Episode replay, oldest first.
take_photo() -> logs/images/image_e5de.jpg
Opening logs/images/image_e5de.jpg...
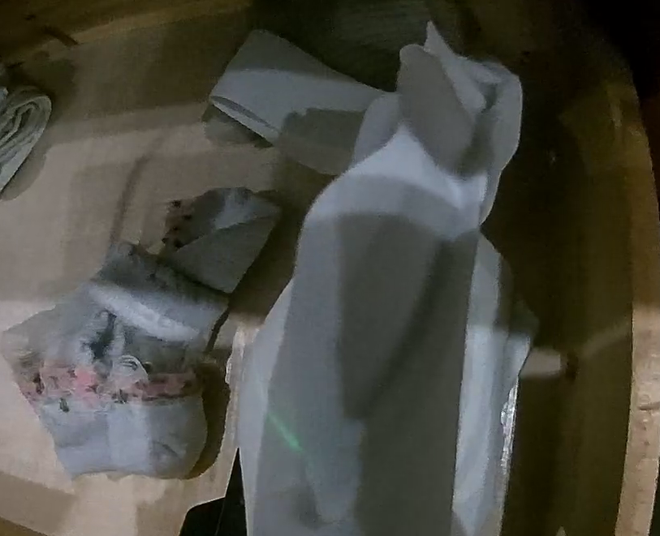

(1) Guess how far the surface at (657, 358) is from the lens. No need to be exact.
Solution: It's 0.10 m away.
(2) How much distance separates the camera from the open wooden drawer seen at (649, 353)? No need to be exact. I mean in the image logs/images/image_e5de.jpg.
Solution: 0.10 m from the camera.
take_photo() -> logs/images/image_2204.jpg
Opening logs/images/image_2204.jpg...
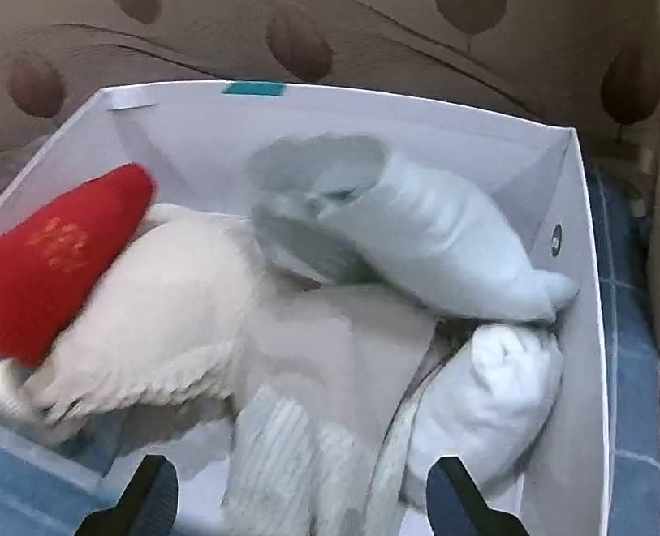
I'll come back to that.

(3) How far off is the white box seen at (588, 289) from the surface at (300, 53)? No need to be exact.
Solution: 0.33 m
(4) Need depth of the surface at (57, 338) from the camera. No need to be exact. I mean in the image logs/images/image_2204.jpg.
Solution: Depth: 0.21 m.
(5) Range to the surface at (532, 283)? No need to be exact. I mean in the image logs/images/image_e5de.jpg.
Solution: Close to 0.18 m.
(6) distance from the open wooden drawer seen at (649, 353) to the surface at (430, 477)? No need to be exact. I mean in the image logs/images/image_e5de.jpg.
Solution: I'd say 0.07 m.
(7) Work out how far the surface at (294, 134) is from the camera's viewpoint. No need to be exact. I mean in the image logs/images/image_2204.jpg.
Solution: Looks like 0.29 m.
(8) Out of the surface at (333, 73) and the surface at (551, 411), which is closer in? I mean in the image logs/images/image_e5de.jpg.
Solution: The surface at (551, 411), I think.
